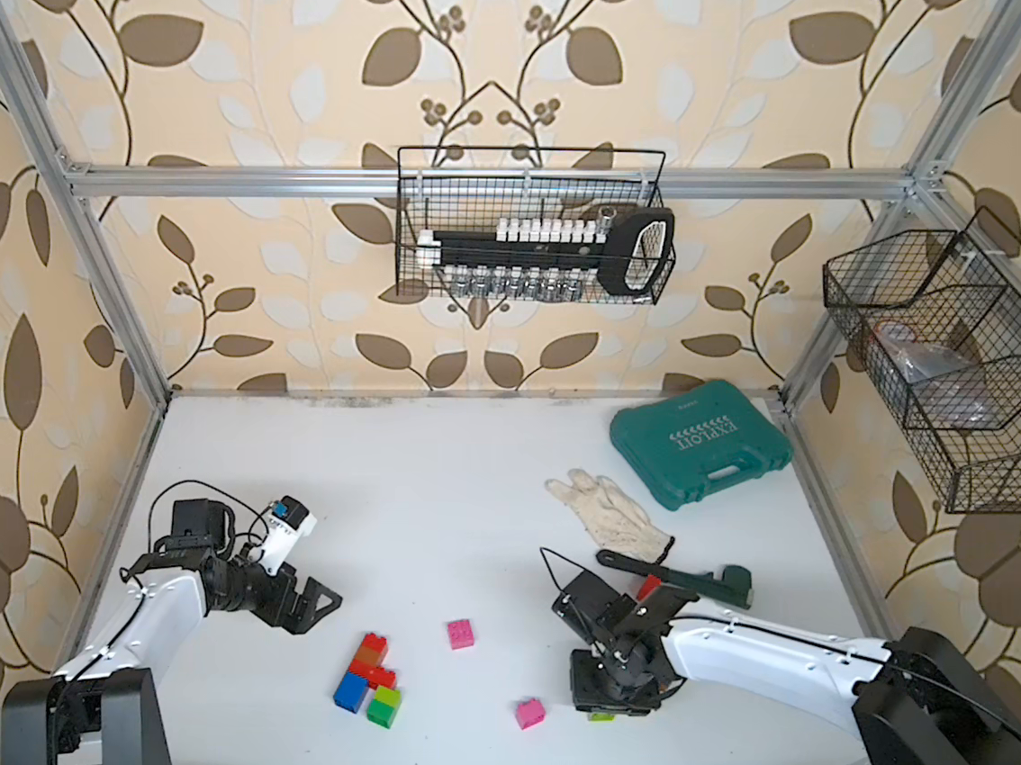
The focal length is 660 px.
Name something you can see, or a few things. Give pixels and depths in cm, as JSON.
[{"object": "dark blue lego brick", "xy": [351, 692], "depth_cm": 87.9}, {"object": "dark green lego brick", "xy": [380, 713], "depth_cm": 84.5}, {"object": "white work glove", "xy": [612, 518], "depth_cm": 104.5}, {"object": "black pipe wrench", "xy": [735, 582], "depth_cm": 97.4}, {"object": "green plastic tool case", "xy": [685, 442], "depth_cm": 109.0}]
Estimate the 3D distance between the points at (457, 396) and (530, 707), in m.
0.604
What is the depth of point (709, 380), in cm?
121.0
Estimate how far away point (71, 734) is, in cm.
47.2
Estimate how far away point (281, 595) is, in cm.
78.2
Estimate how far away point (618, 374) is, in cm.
123.1
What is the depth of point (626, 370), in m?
1.230
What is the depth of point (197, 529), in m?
0.723
